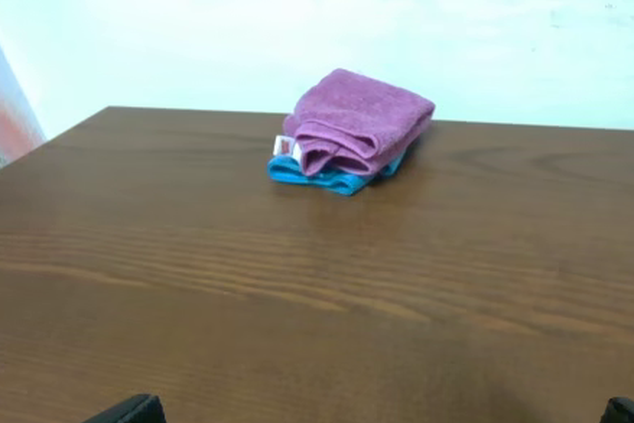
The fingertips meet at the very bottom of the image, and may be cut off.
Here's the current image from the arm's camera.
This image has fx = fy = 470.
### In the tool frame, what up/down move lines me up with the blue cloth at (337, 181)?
66 millimetres down

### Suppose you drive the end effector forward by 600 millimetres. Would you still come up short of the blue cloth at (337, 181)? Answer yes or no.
No

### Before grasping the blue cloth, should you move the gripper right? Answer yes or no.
No

